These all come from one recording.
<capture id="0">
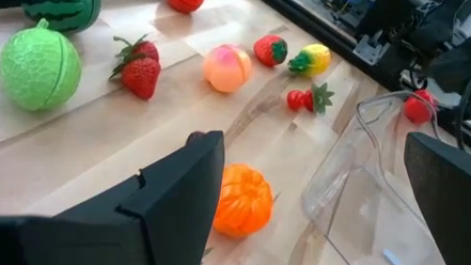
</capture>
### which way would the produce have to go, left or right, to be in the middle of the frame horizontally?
Left

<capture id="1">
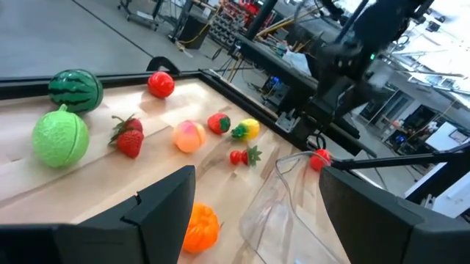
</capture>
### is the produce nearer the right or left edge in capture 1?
Left

